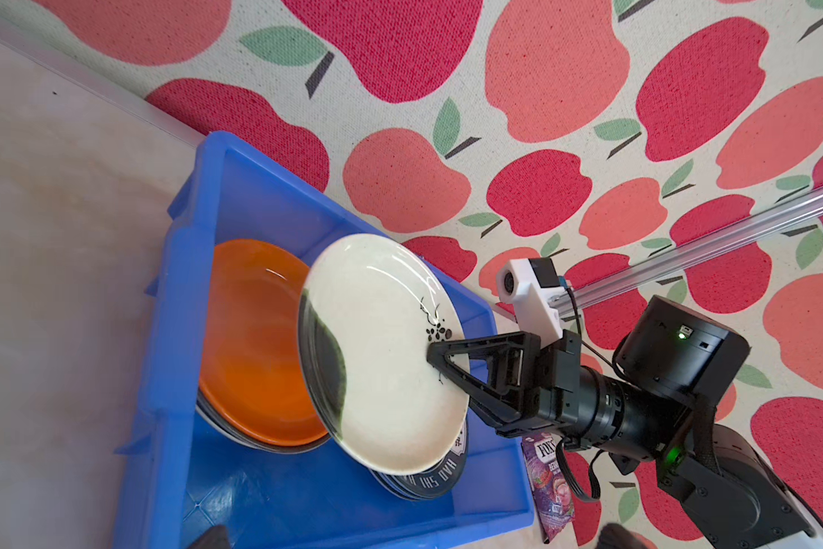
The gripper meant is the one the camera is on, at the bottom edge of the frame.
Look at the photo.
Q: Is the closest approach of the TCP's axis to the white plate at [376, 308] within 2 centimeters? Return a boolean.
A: false
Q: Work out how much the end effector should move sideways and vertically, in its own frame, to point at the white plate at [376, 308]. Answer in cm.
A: left 2.4, down 2.1
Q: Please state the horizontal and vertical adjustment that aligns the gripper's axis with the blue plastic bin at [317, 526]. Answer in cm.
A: left 7.6, down 17.9
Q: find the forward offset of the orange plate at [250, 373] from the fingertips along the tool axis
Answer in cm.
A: 16.9
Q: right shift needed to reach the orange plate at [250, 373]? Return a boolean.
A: false
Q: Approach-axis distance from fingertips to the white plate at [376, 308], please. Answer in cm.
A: 18.0
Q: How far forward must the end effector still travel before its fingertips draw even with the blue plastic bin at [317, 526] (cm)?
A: 14.1
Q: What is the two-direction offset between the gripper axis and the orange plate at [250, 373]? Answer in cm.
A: left 11.7, down 6.3
